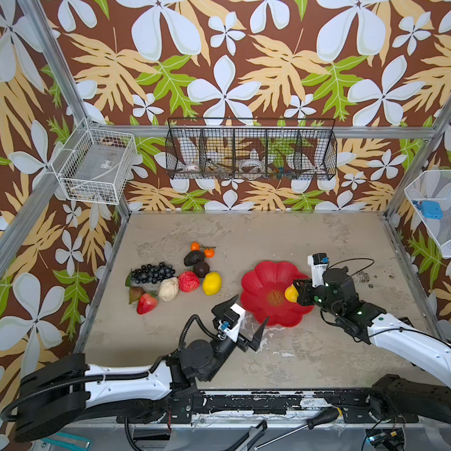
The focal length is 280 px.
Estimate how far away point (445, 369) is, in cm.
45.9
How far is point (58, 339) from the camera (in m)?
0.822
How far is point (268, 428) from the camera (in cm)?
73.7
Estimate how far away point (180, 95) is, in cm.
86.5
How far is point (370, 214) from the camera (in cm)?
124.6
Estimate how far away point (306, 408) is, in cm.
76.6
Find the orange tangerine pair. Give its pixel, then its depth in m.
(209, 251), 1.058 m
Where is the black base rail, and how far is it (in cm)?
(352, 405), 76.3 cm
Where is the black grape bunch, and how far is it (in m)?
(147, 273), 0.974 m
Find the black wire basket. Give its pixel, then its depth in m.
(306, 147), 0.981 m
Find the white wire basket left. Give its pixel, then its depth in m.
(96, 165), 0.869 m
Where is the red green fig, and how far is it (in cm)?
(135, 292), 93.4 cm
